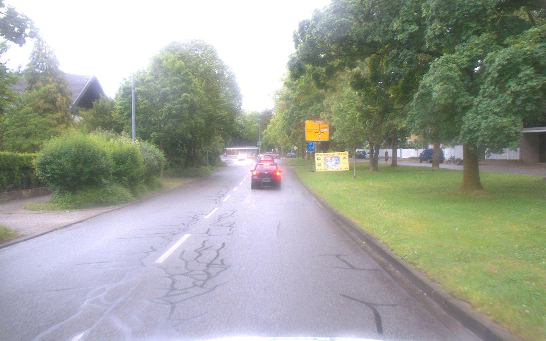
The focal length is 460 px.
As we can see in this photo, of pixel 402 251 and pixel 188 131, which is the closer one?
pixel 402 251

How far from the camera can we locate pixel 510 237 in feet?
27.1

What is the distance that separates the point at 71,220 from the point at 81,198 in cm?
441

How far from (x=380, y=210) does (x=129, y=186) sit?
12.4m

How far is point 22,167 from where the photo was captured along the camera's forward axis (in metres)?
19.8

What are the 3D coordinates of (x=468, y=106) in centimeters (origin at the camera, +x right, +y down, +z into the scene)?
(566, -171, 1358)

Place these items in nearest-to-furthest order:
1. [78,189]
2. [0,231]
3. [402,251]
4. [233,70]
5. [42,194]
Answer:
[402,251] → [0,231] → [78,189] → [42,194] → [233,70]

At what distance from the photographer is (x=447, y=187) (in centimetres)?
2017

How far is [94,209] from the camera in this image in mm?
16620

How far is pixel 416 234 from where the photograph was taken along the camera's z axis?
8.86 m

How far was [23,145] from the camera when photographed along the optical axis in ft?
103

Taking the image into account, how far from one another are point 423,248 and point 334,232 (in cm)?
340

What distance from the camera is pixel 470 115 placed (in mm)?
13449

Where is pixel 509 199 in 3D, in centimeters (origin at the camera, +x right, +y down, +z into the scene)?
(750, 99, 1488)

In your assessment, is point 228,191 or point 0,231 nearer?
point 0,231

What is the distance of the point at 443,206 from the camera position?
13342 mm

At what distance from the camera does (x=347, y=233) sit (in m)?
10.3

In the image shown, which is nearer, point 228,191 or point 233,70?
point 228,191

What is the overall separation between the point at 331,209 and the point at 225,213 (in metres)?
3.59

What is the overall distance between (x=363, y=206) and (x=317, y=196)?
21.8 ft

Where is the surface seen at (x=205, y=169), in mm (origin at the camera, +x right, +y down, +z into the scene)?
(-8121, 173, 51921)

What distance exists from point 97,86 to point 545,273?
63.2m

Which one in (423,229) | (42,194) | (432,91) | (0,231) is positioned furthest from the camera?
(42,194)
